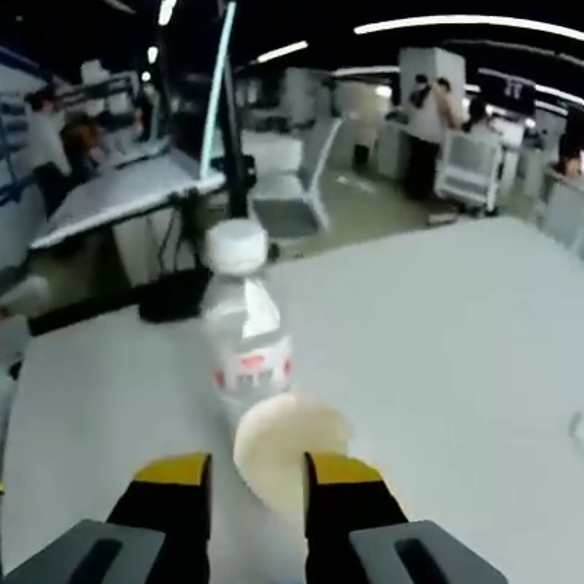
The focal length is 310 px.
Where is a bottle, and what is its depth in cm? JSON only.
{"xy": [251, 341], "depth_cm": 17.6}
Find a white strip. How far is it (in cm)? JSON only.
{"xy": [277, 54], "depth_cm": 299.3}
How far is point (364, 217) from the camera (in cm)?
243.5
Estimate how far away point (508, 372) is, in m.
0.252
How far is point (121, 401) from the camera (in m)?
0.289
